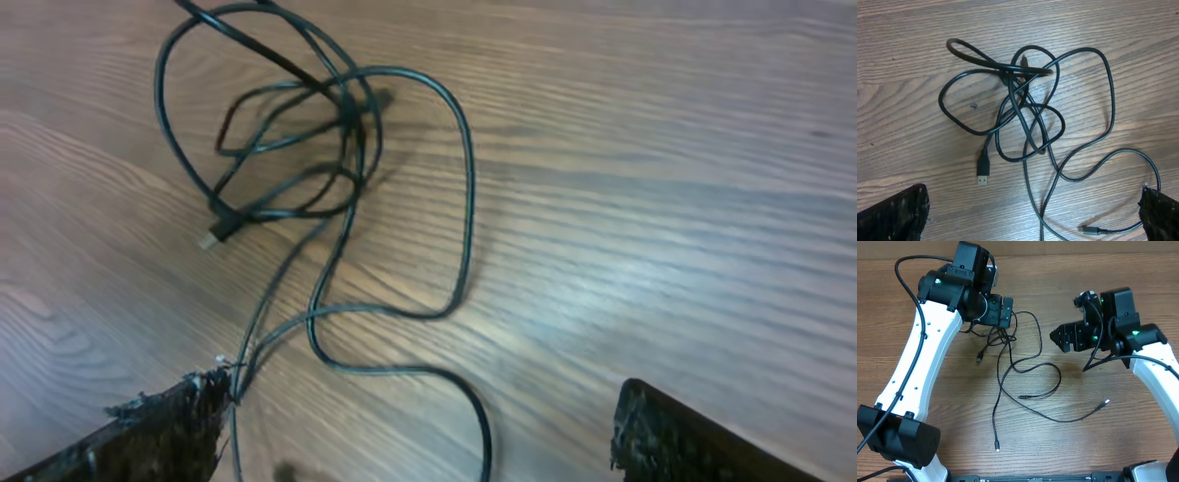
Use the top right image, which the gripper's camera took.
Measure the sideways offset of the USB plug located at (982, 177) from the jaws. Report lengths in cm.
8 cm to the left
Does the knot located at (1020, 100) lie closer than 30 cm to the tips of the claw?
yes
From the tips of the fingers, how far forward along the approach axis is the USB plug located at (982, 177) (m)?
0.17 m
